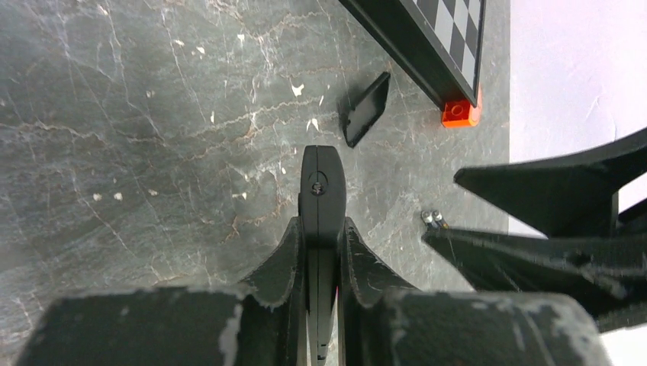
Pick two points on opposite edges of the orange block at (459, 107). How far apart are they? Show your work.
True span ≈ 4.4 cm
Edge pixels: (445, 107), (481, 107)
Span in the image = 481 - 445 = 36 px
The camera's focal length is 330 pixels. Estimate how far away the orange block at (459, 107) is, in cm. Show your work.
Distance from the camera = focal length · true span / span in the image = 330 · 4.4 / 36 = 40.3 cm
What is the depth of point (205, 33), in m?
0.159
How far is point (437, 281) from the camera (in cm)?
38.6
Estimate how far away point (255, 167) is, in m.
0.183
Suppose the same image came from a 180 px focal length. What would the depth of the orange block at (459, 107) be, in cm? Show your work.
Distance from the camera = focal length · true span / span in the image = 180 · 4.4 / 36 = 22.0 cm
